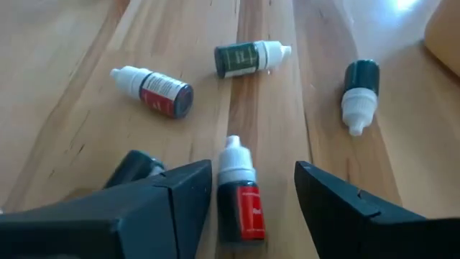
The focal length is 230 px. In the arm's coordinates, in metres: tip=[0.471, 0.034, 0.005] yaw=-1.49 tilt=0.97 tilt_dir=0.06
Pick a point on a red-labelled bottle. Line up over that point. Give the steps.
Red-labelled bottle: pixel (238, 196)
Where the gripper would land: (256, 170)
Offset right in the image ≈ -0.008 m
Offset up in the image ≈ -0.013 m
Image right, in the arm's axes = (cos(yaw), sin(yaw)) = (cos(-1.49), sin(-1.49)) = (0.081, -0.997)
Image up, in the arm's axes = (-sin(yaw), cos(yaw)) = (0.997, 0.081)
Move = offset right × image right + offset up × image up = -0.008 × (0.081, -0.997) + (-0.013) × (0.997, 0.081) = (-0.014, 0.007) m
Target = tip + move = (0.471, 0.034) + (-0.014, 0.007) = (0.457, 0.041) m
Length of the move = √((-0.014)² + 0.007²) = 0.016 m
Lined up to begin with (within 0.02 m)? 0.016 < 0.02, so yes
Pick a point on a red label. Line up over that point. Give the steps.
Red label: pixel (154, 89)
Where the gripper would land: (256, 170)
Offset right in the image ≈ -0.051 m
Offset up in the image ≈ 0.039 m
Image right, in the arm's axes = (cos(yaw), sin(yaw)) = (cos(-1.49), sin(-1.49)) = (0.081, -0.997)
Image up, in the arm's axes = (-sin(yaw), cos(yaw)) = (0.997, 0.081)
Move = offset right × image right + offset up × image up = -0.051 × (0.081, -0.997) + 0.039 × (0.997, 0.081) = (0.035, 0.054) m
Target = tip + move = (0.471, 0.034) + (0.035, 0.054) = (0.506, 0.088) m
Length of the move = √(0.035² + 0.054²) = 0.064 m
Lined up to begin with (within 0.02 m)? 0.064 ≥ 0.02, so no
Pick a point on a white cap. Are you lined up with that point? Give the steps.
White cap: pixel (359, 94)
Where the gripper would land: (256, 170)
Offset right in the image ≈ 0.060 m
Offset up in the image ≈ 0.043 m
Image right, in the arm's axes = (cos(yaw), sin(yaw)) = (cos(-1.49), sin(-1.49)) = (0.081, -0.997)
Image up, in the arm's axes = (-sin(yaw), cos(yaw)) = (0.997, 0.081)
Move = offset right × image right + offset up × image up = 0.060 × (0.081, -0.997) + 0.043 × (0.997, 0.081) = (0.048, -0.056) m
Target = tip + move = (0.471, 0.034) + (0.048, -0.056) = (0.519, -0.022) m
Length of the move = √(0.048² + (-0.056)²) = 0.074 m
Lined up (within 0.02 m)? 0.074 ≥ 0.02, so no
